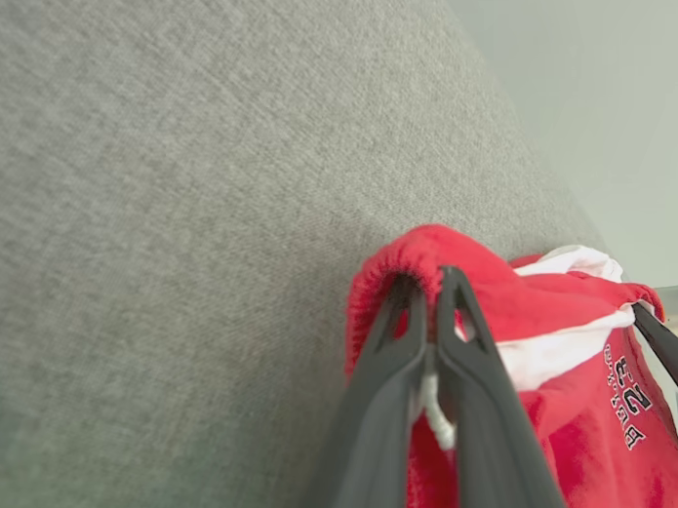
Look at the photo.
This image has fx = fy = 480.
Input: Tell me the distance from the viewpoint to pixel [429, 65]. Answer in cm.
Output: Around 20.0 cm.
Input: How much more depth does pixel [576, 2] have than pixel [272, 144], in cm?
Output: 36.2 cm behind.
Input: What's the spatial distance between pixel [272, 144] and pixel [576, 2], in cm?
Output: Around 52.0 cm.
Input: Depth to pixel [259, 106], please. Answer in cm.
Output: Somewhere near 12.8 cm.
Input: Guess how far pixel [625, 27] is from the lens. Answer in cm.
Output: Estimated at 49.5 cm.
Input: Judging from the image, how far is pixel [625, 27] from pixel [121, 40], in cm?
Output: Approximately 57.7 cm.
